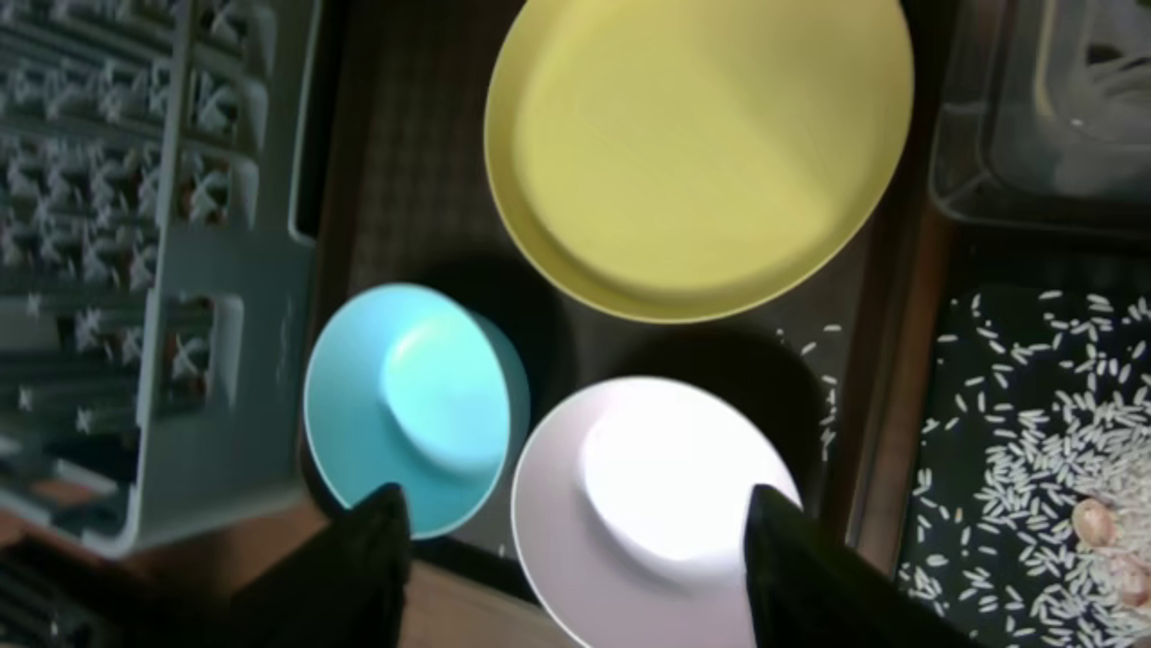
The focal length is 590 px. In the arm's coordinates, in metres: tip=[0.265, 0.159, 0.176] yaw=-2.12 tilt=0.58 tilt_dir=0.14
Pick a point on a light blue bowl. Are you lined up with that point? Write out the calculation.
Light blue bowl: pixel (418, 378)
Where the gripper would land: (717, 411)
Error right in the picture: about -0.169 m
Error up in the picture: about 0.004 m
Picture right, in the arm's axes = (cos(yaw), sin(yaw)) = (cos(-2.12), sin(-2.12)) = (-0.522, -0.853)
Picture up, in the arm's axes = (-sin(yaw), cos(yaw)) = (0.853, -0.522)
Move = error right * picture right + error up * picture up = -0.169 * (-0.522, -0.853) + 0.004 * (0.853, -0.522) = (0.092, 0.142) m
Target = tip + move = (0.265, 0.159) + (0.092, 0.142) = (0.357, 0.301) m
Distance to move = sqrt(0.092^2 + 0.142^2) = 0.169 m
Lined up (within 0.02 m)? 0.169 >= 0.02, so no
